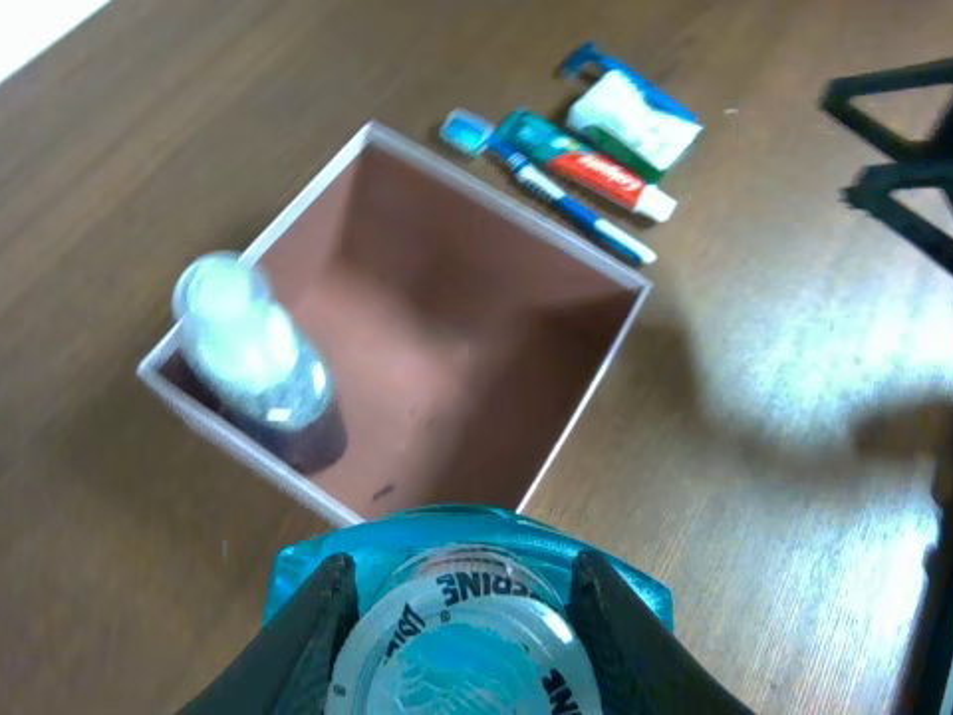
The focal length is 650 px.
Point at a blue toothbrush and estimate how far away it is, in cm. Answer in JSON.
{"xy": [465, 132], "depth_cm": 49.1}
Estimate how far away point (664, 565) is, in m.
0.386
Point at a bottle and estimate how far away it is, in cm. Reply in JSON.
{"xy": [255, 360], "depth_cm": 27.7}
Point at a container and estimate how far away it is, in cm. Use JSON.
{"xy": [461, 306], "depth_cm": 44.3}
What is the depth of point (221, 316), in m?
0.242
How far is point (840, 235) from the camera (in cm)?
49.7
